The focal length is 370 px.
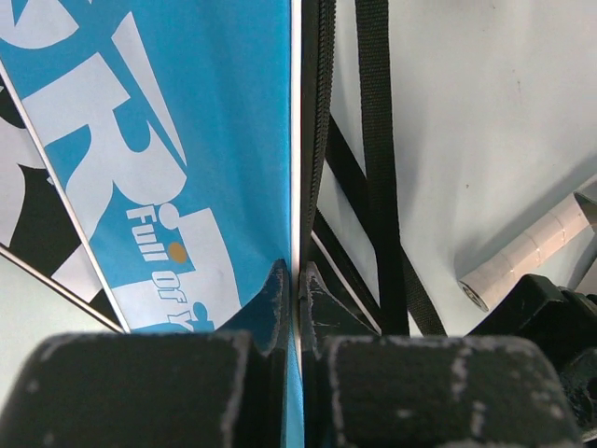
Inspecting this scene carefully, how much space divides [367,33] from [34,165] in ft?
0.74

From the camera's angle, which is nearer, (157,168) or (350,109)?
(157,168)

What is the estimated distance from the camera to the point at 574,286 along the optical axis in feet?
1.00

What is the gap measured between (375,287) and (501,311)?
0.11 metres

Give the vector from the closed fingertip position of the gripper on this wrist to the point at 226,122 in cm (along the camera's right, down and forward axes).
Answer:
(-3.5, -6.9, 3.0)

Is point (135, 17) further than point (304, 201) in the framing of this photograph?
Yes

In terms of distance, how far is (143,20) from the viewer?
186 millimetres

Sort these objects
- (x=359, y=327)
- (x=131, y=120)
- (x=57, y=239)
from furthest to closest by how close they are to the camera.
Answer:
(x=57, y=239), (x=131, y=120), (x=359, y=327)

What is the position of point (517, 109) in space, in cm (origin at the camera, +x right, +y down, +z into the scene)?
(16.5, -9.0, 27.6)

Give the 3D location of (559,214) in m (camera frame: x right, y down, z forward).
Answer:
(0.193, -0.010, 0.270)

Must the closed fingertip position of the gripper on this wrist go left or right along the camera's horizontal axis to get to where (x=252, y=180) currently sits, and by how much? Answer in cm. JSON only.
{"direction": "left", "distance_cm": 2.2}

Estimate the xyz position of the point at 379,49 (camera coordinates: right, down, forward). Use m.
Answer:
(0.052, -0.120, 0.245)

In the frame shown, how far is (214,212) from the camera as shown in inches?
7.90

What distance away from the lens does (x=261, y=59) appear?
0.16 metres

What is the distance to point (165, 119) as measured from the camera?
199 millimetres

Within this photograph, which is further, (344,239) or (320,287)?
(344,239)

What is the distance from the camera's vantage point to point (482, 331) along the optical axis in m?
0.18

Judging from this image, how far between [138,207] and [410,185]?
187 mm

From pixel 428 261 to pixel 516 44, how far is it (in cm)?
17.5

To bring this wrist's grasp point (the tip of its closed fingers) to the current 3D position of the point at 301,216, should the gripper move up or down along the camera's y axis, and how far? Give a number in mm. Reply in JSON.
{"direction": "up", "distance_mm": 22}

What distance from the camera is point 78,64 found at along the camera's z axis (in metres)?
0.20

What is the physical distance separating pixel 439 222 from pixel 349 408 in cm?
26.8

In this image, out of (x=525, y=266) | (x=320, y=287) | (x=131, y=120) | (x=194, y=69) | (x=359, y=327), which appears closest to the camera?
(x=359, y=327)

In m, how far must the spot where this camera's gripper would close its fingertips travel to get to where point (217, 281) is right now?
0.08

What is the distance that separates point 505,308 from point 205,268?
159mm

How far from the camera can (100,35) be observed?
0.19 metres

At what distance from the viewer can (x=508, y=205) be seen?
0.29 m
